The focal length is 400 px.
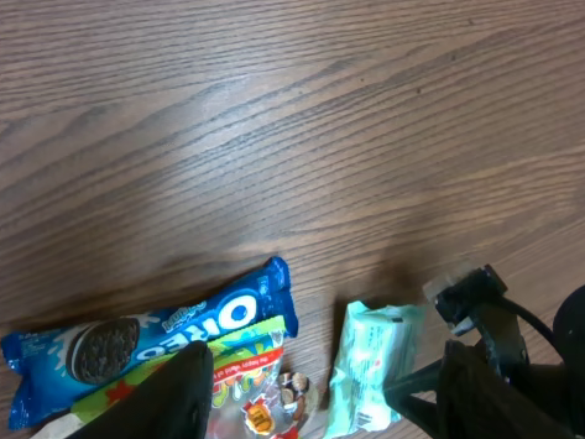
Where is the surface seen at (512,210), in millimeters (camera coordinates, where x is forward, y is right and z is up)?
(383, 218, 9)

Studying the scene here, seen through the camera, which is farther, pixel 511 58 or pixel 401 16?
pixel 511 58

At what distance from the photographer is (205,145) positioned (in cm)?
29.9

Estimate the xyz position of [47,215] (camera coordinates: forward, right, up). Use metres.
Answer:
(0.278, -0.163, 0.002)

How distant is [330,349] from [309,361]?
21mm

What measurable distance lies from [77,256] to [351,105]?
23.3cm

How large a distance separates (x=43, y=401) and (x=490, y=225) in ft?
1.257

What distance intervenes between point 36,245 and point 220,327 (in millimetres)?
135

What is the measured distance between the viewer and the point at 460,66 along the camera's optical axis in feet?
1.137

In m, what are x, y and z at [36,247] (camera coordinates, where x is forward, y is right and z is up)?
(0.279, -0.171, -0.019)

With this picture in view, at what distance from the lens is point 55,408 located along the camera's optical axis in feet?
0.863

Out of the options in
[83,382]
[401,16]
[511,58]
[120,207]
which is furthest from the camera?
[511,58]

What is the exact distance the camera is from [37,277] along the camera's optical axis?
282mm

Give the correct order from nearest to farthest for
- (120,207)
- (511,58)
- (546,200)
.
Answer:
1. (120,207)
2. (511,58)
3. (546,200)

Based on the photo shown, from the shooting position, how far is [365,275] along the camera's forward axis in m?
0.348

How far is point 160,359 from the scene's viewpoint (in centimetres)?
27.0

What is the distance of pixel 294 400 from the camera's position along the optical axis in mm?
325

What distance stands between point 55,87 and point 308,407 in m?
0.302

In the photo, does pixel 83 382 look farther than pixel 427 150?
No

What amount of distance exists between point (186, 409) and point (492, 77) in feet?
1.258

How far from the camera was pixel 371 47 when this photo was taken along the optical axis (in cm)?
32.2

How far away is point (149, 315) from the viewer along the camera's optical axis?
0.275 metres

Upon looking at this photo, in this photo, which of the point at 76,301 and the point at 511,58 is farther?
the point at 511,58
